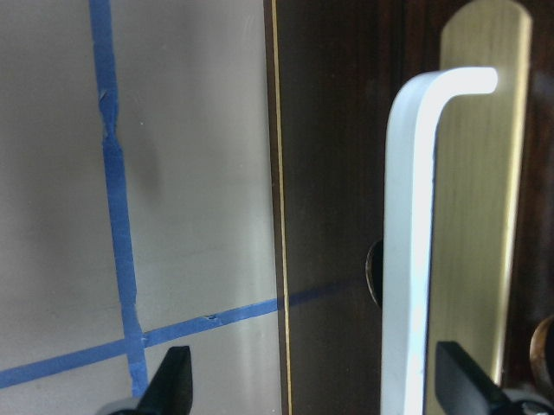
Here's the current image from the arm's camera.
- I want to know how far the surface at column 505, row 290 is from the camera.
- 12.6 centimeters.
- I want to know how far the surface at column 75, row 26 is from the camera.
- 20.4 centimeters.
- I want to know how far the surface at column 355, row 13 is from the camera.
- 17.2 centimeters.
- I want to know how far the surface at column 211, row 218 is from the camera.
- 25.8 centimeters.
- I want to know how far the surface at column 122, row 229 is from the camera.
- 23.3 centimeters.
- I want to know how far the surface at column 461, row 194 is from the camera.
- 13.3 centimeters.
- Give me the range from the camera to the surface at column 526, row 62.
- 11.1 centimeters.
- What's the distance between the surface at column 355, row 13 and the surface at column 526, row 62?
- 8.3 centimeters.
